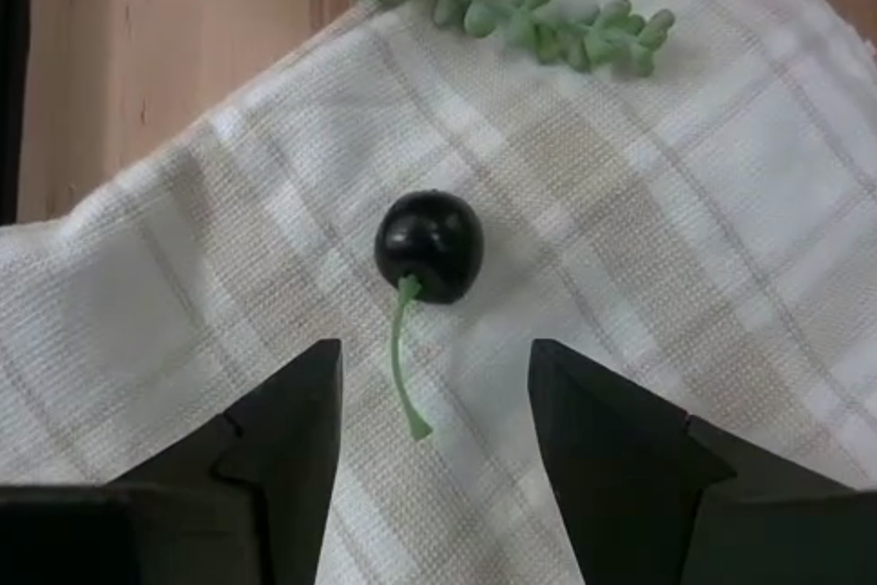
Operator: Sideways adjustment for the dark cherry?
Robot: left 0.3 centimetres
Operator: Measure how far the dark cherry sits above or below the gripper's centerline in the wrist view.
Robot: up 1.8 centimetres
